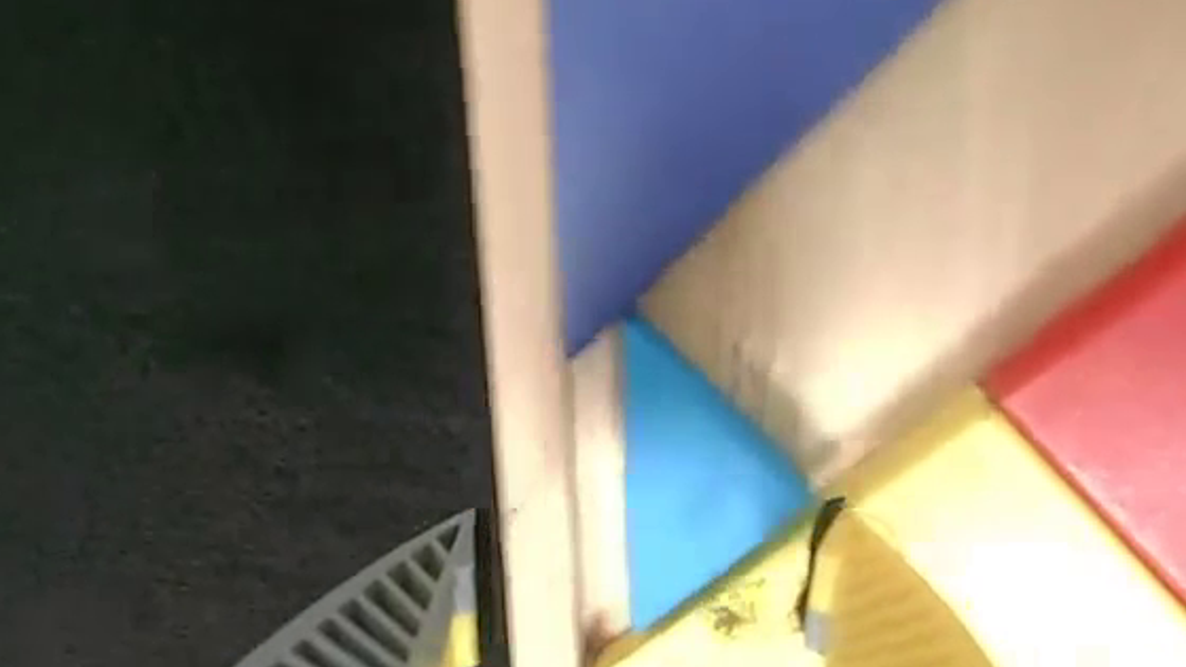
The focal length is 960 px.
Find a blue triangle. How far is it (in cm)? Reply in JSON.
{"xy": [712, 485], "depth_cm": 13.3}
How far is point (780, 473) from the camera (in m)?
0.13
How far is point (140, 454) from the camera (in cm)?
15.9
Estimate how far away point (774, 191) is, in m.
0.12
